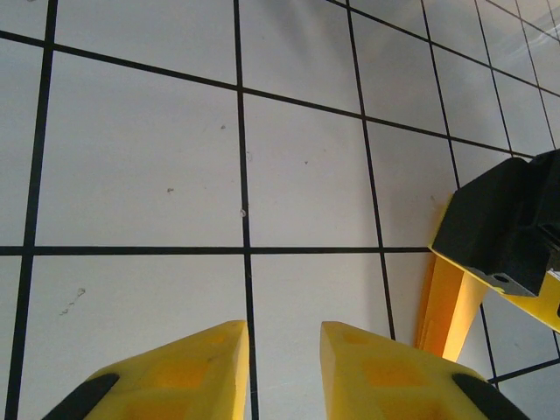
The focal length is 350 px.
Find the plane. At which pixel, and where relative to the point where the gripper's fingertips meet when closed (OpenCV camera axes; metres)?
(447, 306), offset (0.112, 0.029, 0.137)

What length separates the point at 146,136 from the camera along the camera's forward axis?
7.05 inches

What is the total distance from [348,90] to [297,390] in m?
0.206

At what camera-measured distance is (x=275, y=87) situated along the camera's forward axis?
0.227m

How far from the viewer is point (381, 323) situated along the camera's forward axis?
0.731 feet

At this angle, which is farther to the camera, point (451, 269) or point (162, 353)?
point (451, 269)

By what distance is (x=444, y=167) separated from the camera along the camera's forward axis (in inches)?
11.56

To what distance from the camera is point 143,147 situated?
0.581ft

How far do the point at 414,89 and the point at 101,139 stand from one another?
0.253 metres

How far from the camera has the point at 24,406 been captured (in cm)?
13.2

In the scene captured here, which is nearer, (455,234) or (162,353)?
(162,353)

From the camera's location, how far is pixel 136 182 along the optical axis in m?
0.171

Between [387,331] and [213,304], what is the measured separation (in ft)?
0.387

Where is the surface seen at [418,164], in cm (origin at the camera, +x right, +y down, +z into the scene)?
(11.3, -3.8, 27.8)

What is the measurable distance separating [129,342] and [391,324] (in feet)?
0.523

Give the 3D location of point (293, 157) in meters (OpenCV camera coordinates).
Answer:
(0.010, -0.035, 0.220)

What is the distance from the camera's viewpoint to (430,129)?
0.974 feet

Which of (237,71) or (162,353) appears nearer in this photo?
(162,353)
